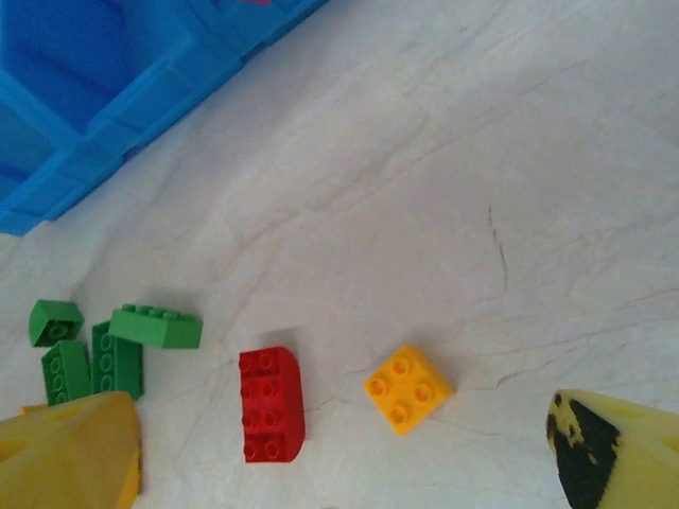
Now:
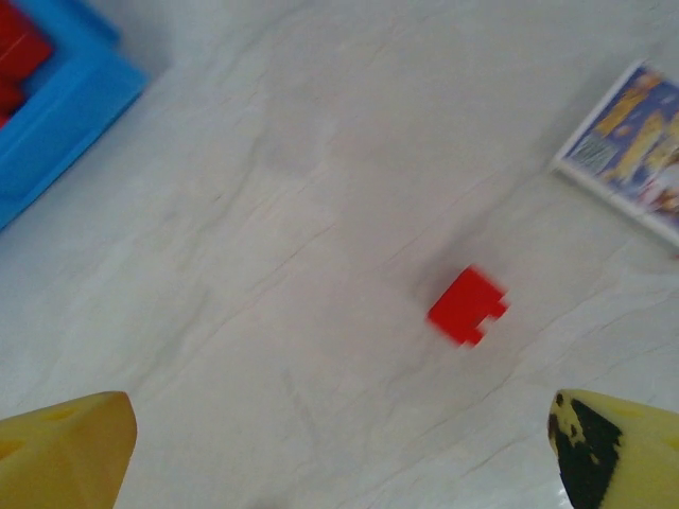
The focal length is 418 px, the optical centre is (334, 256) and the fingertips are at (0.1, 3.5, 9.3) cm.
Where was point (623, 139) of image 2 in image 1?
out of view
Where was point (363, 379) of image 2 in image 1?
[581, 224]
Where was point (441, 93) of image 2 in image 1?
out of view
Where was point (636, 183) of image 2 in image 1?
out of view
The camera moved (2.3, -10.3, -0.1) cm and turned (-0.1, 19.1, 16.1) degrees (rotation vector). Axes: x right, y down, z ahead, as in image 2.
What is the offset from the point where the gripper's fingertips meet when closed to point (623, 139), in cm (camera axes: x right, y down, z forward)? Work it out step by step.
Same point in image 1: out of view, so can't triangulate
Depth by eye ~ 18.7 cm
Right of the camera ~ 13.1 cm
Down from the camera ~ -5.3 cm
Offset = (right, down, depth) - fingertips = (13.1, -5.3, 18.7) - (0.1, 3.5, 9.3) = (13.0, -8.8, 9.4) cm
Would the fingertips close on that exact spot? no
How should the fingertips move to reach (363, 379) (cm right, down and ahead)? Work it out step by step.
Same point in image 1: (581, 224)
Lens distortion: small
With the camera's turn undone = (581, 224) rotated by (0.1, -19.1, -16.1) degrees = (405, 186)
Shift in y = 186 - 379 = -193 px
Pixels from centre = 186 - 256 = -70 px
Depth = (focal length * move down - pixels from centre * move ahead) / shift = (418 * (-10.3) - (-70) * (-0.1)) / (-193) = (-4305.4 - 7) / (-193) = -4312.4 / (-193) = 22.3 cm
Right of the camera = (x - centre x) * depth / focal length = (363 - 334) * 22.3 / 418 = 1.5 cm
Down from the camera = (y - centre y) * depth / focal length = (379 - 256) * 22.3 / 418 = 6.6 cm
Offset = (right, down, depth) - fingertips = (1.5, 6.6, 22.3) - (0.1, 3.5, 9.3) = (1.4, 3.1, 13.0) cm
Would the fingertips close on that exact spot? no
